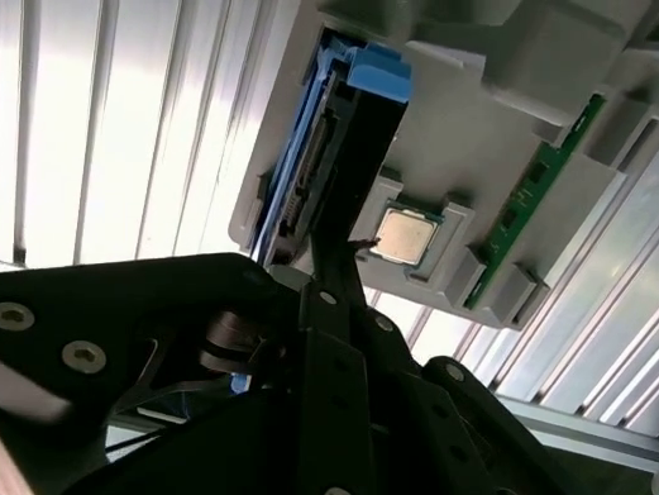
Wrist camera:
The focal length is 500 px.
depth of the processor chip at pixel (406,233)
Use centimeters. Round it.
It's about 30 centimeters away.
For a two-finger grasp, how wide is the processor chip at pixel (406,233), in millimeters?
I'd put it at 32 millimeters.
